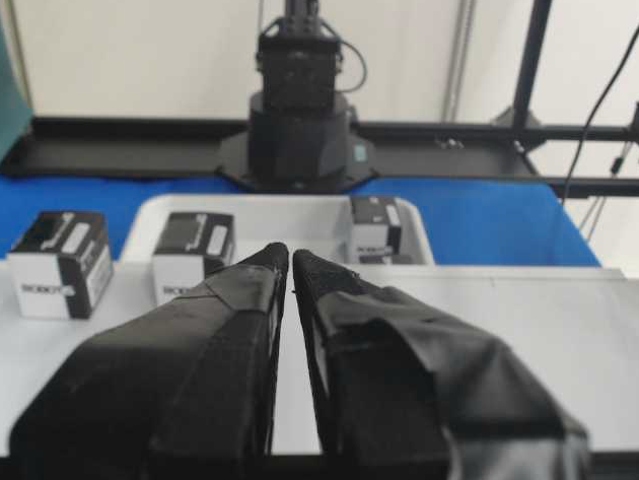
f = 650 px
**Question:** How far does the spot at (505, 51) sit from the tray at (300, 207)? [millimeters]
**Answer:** They're about 786mm apart.

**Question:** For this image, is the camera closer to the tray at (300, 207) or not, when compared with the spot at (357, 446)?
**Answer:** No.

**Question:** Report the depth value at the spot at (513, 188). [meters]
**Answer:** Estimated at 0.748m.

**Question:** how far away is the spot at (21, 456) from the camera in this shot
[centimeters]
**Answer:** That's 5.0cm.

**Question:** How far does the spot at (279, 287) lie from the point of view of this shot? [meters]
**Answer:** The spot at (279, 287) sits about 0.109m away.

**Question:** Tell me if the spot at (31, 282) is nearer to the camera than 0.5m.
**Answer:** Yes.

